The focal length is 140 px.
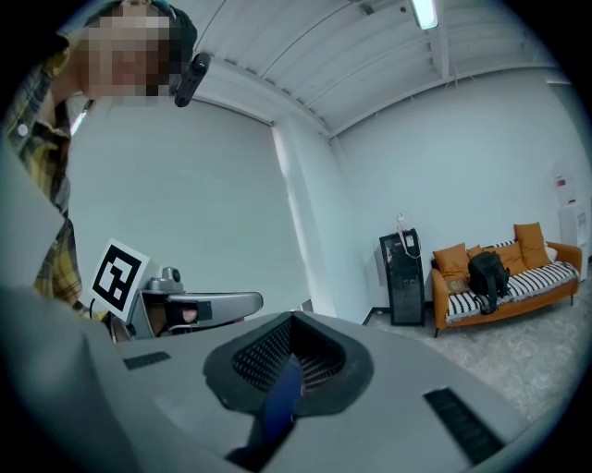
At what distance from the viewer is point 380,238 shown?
1323 millimetres

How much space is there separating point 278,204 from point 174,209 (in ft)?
2.488

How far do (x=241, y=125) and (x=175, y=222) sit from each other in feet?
3.477

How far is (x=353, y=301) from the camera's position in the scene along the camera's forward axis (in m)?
1.317

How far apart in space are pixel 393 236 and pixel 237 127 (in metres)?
1.786

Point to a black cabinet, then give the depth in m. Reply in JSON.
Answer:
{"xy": [402, 277], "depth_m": 1.181}

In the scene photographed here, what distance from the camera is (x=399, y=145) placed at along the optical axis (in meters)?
1.272

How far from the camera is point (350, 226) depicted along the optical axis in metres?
1.602

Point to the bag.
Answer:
(487, 272)

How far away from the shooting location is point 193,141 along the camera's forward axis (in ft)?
2.326

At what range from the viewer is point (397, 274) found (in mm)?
1220

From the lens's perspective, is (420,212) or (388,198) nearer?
(420,212)

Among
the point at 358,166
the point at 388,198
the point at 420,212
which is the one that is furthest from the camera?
the point at 358,166

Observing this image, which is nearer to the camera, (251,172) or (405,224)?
(251,172)

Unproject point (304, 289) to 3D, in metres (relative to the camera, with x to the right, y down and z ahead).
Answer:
(0.082, 0.413, 1.154)

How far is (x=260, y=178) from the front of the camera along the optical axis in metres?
1.064

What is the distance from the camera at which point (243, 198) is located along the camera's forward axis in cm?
93.0

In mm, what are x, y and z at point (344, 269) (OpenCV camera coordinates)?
(474, 270, 1287)

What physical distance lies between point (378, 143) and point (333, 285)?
6.022ft
